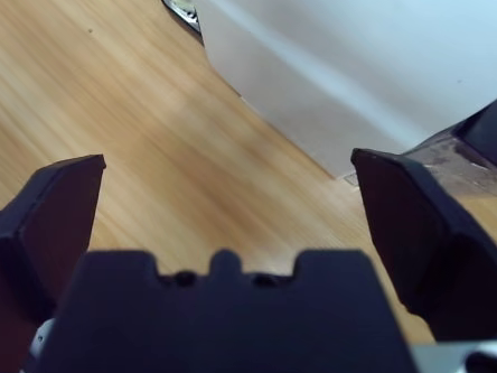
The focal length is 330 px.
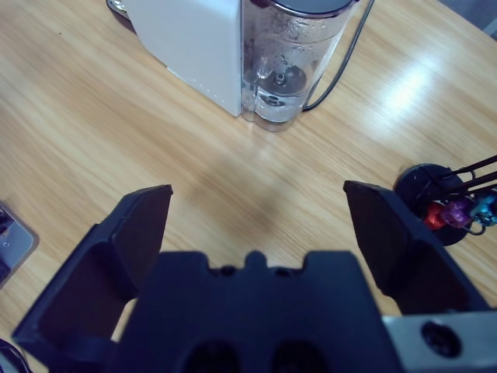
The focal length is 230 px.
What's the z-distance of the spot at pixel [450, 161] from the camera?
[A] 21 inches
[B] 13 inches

B

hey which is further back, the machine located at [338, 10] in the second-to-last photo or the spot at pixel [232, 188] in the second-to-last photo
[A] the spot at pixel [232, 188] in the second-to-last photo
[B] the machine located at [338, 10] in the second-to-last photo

A

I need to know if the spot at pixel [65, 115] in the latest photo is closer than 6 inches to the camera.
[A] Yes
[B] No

B

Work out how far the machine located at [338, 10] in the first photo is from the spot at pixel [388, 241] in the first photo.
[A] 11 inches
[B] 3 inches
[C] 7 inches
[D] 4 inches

D

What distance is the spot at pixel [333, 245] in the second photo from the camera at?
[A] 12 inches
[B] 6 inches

A

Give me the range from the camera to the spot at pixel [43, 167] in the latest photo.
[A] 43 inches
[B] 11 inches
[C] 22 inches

B

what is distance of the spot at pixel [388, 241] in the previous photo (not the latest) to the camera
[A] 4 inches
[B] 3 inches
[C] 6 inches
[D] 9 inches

A

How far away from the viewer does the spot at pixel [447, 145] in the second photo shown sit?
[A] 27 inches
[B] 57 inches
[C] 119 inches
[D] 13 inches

D

